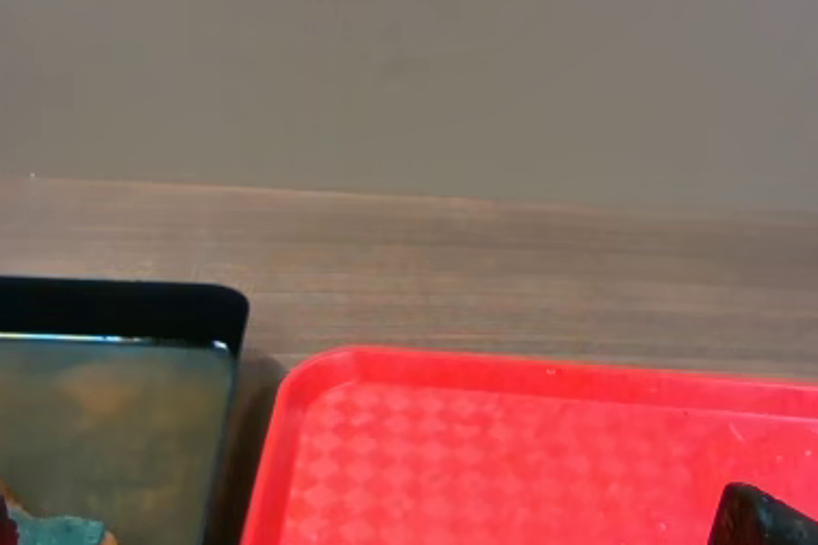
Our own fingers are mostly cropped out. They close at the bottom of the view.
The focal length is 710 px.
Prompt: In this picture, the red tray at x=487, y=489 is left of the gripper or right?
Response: right

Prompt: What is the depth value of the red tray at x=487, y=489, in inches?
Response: roughly 12.7 inches

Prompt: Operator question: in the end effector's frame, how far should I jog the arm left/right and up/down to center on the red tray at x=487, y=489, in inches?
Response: right by 2.3 inches, down by 6.2 inches

